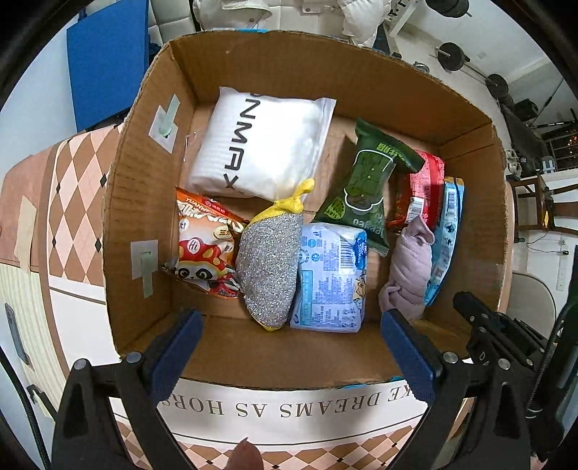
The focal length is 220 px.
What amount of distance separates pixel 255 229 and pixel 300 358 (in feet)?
0.346

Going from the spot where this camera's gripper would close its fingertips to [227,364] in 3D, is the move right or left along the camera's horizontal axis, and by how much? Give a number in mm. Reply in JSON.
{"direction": "left", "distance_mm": 47}

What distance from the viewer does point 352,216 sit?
0.655ft

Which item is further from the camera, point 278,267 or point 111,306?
point 278,267

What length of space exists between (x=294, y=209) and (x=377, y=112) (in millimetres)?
158

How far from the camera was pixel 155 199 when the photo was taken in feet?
0.532

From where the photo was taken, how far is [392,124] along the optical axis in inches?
8.51

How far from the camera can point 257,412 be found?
23.3 cm

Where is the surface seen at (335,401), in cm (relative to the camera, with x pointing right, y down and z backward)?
(6.0, 21.8, -24.7)

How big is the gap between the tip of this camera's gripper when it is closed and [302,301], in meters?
0.056

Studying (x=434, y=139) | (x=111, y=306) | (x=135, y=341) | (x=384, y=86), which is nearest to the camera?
(x=111, y=306)

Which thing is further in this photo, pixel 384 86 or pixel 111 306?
pixel 384 86

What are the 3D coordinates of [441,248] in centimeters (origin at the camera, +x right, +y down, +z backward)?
(16.4, 0.4, -20.3)

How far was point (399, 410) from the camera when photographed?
26.5 cm

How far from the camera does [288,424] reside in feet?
0.785

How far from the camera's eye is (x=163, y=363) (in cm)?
6.6

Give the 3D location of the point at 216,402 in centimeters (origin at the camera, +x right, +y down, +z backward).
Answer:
(-10.2, 21.0, -22.6)

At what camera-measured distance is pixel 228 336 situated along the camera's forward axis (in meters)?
0.179

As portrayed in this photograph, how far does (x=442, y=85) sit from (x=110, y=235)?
295 millimetres

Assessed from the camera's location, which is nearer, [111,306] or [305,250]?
[111,306]

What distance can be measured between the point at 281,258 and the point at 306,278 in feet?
0.102

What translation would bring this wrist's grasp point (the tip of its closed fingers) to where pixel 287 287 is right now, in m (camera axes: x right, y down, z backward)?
(-0.004, 0.000, -0.048)

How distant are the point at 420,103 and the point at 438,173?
0.269 feet

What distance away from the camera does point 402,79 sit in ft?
0.452

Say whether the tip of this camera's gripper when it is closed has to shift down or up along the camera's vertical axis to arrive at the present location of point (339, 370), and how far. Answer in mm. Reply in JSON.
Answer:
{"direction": "down", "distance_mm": 56}

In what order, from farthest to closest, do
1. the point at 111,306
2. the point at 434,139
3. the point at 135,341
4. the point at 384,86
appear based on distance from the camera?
the point at 434,139 → the point at 384,86 → the point at 135,341 → the point at 111,306

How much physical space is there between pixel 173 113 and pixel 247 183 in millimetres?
106
